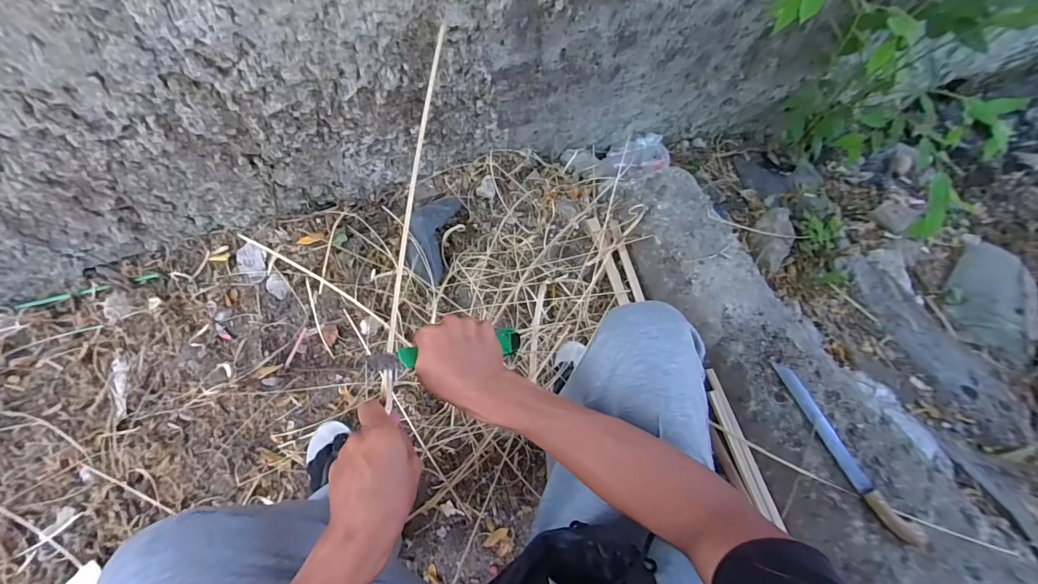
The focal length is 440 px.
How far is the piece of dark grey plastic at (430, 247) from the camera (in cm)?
89.6
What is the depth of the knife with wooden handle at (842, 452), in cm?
74.3
